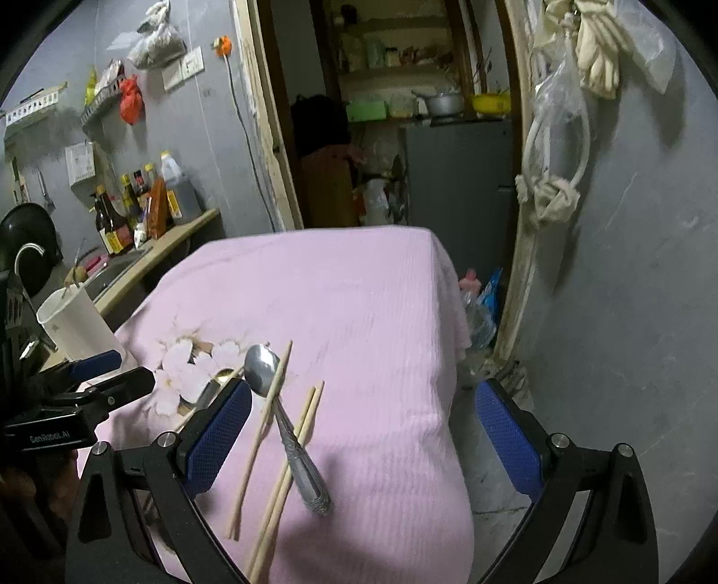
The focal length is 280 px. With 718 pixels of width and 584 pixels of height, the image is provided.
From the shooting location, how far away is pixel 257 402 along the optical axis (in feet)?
0.69

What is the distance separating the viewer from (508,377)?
928 mm

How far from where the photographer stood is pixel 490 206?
38.98 inches

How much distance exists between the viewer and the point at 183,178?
25.50 inches

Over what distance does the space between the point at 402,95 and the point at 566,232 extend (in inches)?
60.04

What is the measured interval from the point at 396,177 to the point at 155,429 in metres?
1.80

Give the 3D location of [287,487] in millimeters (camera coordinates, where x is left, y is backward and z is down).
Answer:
(47, -146, 119)

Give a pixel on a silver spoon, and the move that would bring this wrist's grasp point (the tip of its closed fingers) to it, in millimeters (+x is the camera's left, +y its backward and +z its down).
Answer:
[287, 422], offset (56, -59, 53)

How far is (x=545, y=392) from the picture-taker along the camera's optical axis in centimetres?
75.5

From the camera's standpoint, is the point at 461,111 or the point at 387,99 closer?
the point at 461,111

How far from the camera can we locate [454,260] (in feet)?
3.82

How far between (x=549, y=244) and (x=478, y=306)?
0.45 metres

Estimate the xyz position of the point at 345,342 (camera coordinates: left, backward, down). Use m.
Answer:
(0.014, -0.254, 0.036)

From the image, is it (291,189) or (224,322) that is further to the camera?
(291,189)

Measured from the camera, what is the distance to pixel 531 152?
16.93 inches

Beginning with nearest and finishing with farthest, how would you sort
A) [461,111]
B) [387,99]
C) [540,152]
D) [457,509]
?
[457,509] < [540,152] < [461,111] < [387,99]

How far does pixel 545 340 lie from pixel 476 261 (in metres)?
0.49

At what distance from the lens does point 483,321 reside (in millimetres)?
1019

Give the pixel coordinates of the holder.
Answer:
[74,326]

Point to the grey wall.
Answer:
[628, 270]

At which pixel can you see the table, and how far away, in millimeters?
(359, 292), 308 millimeters
